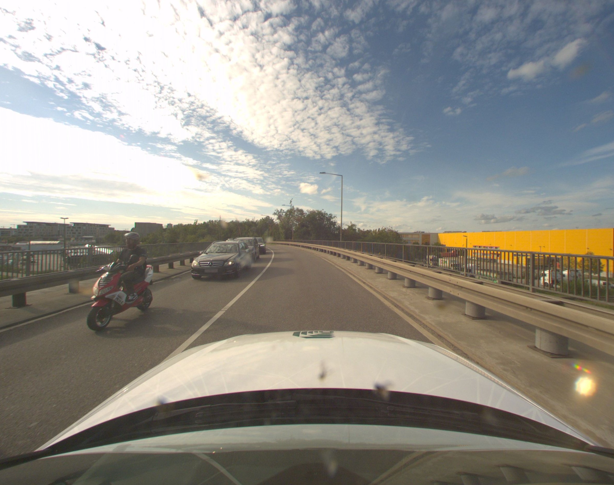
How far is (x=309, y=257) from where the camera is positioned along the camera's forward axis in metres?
19.4

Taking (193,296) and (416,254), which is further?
(416,254)

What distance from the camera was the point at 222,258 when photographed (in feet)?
31.2

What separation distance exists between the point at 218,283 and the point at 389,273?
592 cm

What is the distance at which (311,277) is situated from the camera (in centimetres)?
934

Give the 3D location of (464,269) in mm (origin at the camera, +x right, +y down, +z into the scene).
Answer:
(5504, 927, 8749)

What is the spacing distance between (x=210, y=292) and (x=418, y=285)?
5.95 metres

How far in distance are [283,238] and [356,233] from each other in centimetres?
2117

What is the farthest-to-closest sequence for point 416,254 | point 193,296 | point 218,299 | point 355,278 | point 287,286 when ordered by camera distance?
1. point 416,254
2. point 355,278
3. point 287,286
4. point 193,296
5. point 218,299

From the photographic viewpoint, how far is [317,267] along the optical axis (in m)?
12.7

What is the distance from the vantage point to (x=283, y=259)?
17.7 m

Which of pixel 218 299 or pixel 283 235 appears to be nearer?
pixel 218 299

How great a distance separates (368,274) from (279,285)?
3.39 meters

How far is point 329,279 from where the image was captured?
910 cm

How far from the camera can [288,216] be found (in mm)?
63872

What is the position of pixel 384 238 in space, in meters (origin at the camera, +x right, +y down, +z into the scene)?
(19.38, -0.95, 62.66)

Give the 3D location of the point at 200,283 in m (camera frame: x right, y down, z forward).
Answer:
(-3.80, 1.42, 9.07)

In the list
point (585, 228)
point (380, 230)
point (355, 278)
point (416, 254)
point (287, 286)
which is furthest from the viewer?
point (585, 228)

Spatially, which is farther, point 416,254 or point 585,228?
point 585,228

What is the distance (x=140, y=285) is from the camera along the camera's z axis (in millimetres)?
5348

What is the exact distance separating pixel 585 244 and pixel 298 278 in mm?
107274

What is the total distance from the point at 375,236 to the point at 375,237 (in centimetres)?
188

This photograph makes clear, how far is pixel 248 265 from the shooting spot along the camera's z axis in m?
13.0
